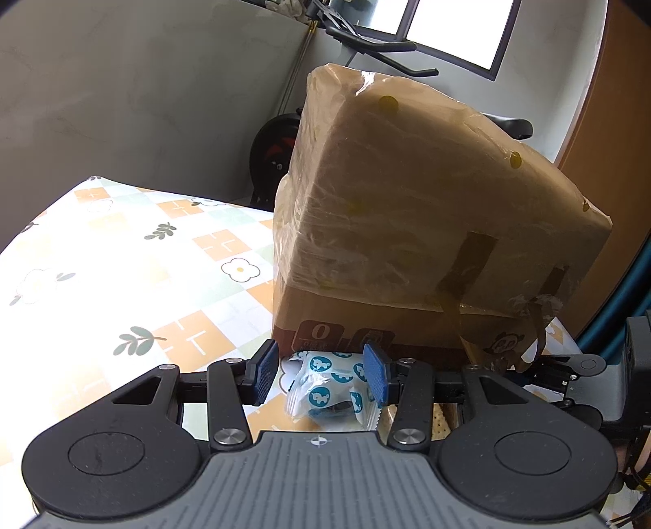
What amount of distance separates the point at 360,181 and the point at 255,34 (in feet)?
4.212

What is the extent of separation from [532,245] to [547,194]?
4.4 centimetres

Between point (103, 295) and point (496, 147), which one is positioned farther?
point (103, 295)

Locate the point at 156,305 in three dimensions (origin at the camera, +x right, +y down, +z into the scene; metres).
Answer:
(-0.157, 0.031, 0.255)

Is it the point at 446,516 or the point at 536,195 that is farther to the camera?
the point at 536,195

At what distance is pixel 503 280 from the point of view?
21.0 centimetres

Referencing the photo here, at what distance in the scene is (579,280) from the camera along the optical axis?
0.229m

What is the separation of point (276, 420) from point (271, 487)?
17.9 cm

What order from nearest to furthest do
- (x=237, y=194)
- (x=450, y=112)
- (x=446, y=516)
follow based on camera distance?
1. (x=446, y=516)
2. (x=450, y=112)
3. (x=237, y=194)

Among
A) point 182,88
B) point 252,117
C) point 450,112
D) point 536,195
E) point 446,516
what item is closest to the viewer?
point 446,516

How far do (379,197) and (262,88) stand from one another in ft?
4.445

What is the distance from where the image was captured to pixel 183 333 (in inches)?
9.54

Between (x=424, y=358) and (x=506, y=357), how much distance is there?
4.41 inches

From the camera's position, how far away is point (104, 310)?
227mm

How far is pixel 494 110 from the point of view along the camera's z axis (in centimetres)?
93.7

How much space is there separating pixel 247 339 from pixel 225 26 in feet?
3.906

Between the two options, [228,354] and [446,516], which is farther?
[228,354]

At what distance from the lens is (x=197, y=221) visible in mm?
379

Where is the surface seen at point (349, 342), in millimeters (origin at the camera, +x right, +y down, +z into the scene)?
(21, 58, 244)

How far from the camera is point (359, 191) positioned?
16.3 centimetres

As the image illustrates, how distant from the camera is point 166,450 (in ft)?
0.166

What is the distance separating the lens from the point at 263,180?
1.281 meters

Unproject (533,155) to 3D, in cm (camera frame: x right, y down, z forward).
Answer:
(13.5, -7.6, 15.0)
